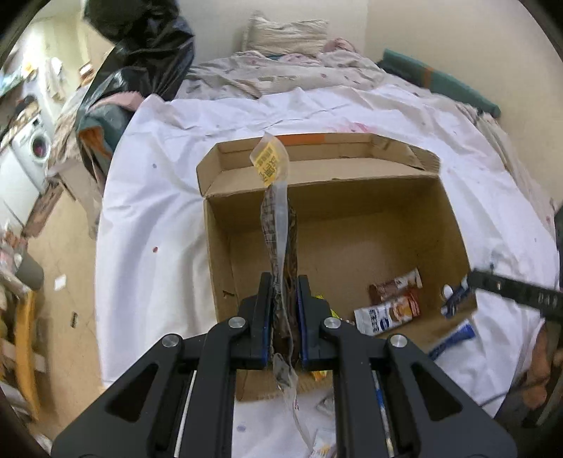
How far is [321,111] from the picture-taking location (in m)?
0.60

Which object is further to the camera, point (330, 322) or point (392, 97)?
point (392, 97)

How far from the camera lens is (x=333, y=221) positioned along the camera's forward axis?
0.30m

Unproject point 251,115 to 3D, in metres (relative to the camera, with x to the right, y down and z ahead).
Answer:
(-0.097, -0.344, 0.609)

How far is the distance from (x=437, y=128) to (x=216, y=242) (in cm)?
77.4

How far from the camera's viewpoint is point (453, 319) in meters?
0.18

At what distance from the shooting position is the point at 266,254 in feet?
0.90

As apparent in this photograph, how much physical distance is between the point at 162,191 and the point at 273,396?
36.8 cm

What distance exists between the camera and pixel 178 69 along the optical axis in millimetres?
478

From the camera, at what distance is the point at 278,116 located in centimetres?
60.4

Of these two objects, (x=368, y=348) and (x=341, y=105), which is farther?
(x=341, y=105)

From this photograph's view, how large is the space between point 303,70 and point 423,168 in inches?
28.97

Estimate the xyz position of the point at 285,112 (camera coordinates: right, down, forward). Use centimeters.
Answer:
(1.0, -36.4, 62.8)

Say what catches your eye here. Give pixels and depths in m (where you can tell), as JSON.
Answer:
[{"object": "black bag", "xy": [148, 53]}, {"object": "open cardboard box", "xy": [410, 223], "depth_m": 0.294}]

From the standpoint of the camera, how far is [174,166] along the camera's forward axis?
15.08 inches

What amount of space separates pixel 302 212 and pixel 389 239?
145mm

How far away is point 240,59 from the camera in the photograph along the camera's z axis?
36.77 inches

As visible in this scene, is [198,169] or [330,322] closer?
[330,322]
